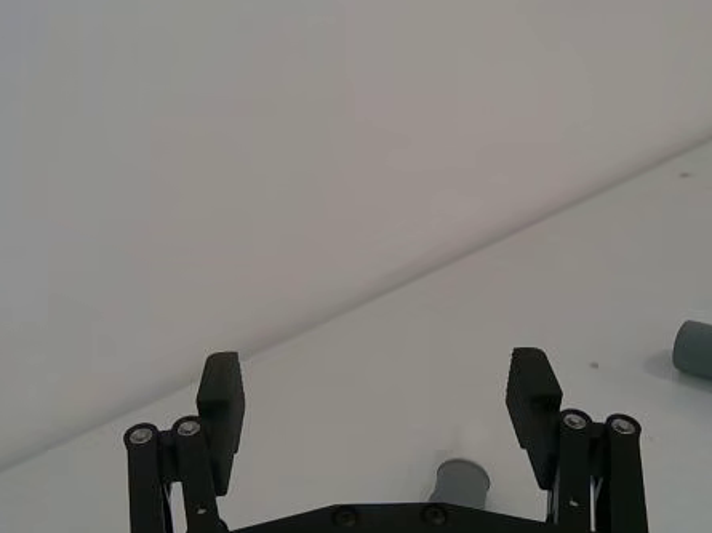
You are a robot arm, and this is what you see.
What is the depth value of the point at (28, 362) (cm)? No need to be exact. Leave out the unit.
33
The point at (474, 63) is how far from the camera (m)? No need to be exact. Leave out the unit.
0.45
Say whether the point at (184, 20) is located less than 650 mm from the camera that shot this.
yes
